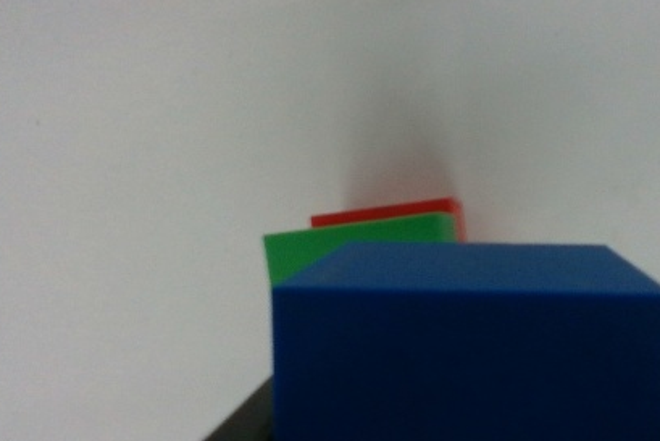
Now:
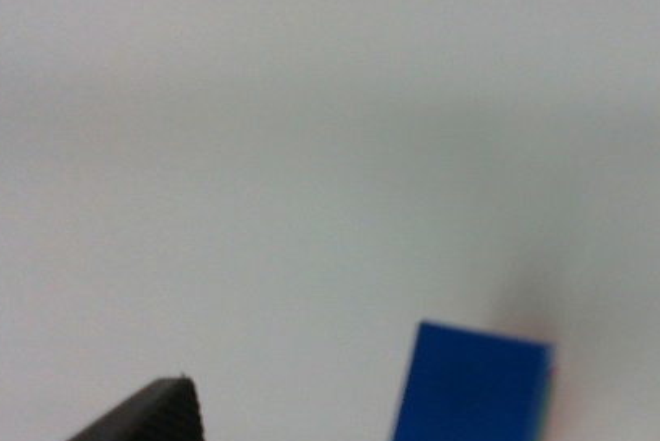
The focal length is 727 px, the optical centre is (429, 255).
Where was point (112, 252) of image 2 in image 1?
out of view
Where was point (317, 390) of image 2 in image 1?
[131, 316]
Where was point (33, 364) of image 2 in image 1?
out of view
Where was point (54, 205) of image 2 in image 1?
out of view
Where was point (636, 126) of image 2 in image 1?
out of view
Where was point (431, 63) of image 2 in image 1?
out of view
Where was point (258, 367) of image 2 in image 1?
[39, 314]
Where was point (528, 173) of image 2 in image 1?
out of view
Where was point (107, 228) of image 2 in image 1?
out of view
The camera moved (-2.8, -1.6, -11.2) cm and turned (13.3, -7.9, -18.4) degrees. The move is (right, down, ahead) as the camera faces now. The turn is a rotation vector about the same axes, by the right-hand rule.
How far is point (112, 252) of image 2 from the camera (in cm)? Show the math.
Same point in image 1: out of view, so can't triangulate
Depth by eye ≈ 44.4 cm
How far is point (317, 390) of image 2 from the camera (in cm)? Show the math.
Same point in image 1: (131, 316)
Lens distortion: small
With the camera's turn undone = (131, 316) rotated by (-13.3, 7.9, 18.4) degrees = (203, 400)
Parallax in x = 203 − 317 = -114 px
Pixels from centre = 203 − 429 = -226 px
Depth = (focal length × move right − pixels from centre × move ahead) ÷ parallax = (727 × (-2.8) − (-226) × (-11.2)) ÷ (-114) = (-2035.6 − 2531.2) ÷ (-114) = -4566.8 ÷ (-114) = 40.1 cm
